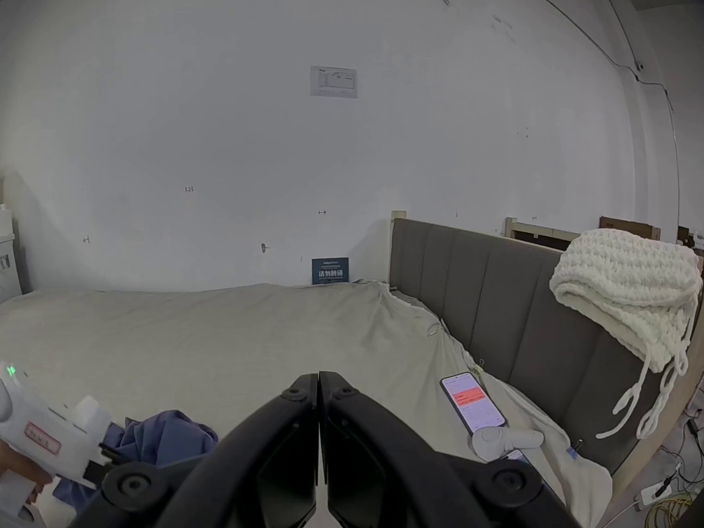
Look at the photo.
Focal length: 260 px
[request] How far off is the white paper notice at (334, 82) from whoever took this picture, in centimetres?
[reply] Approx. 106.8 centimetres.
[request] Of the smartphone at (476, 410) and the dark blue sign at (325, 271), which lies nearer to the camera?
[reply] The smartphone.
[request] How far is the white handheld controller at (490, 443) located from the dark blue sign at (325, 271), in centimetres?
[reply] Approx. 101.9 centimetres.
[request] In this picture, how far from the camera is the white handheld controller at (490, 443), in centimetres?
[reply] Approx. 30.6 centimetres.
